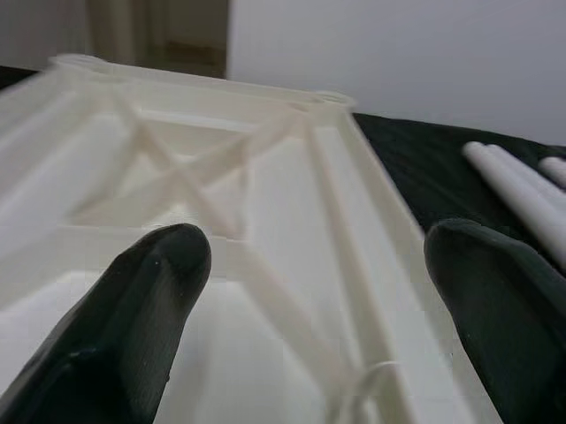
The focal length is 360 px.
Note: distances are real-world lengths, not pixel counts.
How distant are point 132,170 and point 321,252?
161 millimetres

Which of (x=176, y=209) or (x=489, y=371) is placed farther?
(x=176, y=209)

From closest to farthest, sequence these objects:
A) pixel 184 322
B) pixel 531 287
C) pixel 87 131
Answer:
pixel 531 287 < pixel 184 322 < pixel 87 131

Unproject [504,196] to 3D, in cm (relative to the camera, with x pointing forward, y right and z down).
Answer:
(35.5, 21.6, -1.5)

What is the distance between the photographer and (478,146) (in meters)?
0.436

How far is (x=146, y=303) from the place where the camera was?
6.3cm

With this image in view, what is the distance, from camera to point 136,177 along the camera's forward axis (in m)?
0.273

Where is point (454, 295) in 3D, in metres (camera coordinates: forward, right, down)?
(0.086, 0.040, 0.020)

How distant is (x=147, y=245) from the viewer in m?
0.078

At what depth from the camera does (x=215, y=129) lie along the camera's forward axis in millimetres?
323

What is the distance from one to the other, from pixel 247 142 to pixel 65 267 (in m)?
0.187

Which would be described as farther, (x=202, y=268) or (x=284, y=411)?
(x=284, y=411)

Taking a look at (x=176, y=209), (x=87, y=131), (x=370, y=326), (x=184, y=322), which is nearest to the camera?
(x=184, y=322)

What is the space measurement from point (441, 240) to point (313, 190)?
0.207m

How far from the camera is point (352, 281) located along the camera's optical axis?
209 mm

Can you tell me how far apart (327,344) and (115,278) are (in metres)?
0.133

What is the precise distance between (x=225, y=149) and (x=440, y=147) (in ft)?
0.944

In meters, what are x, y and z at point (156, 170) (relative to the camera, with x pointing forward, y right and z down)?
(0.279, -0.102, -0.032)

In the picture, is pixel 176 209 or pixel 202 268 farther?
pixel 176 209

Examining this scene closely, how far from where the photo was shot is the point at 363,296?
0.648 feet

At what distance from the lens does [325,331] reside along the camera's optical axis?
183 millimetres

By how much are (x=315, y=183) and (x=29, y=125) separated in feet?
0.792

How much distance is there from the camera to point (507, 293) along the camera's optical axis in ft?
0.222
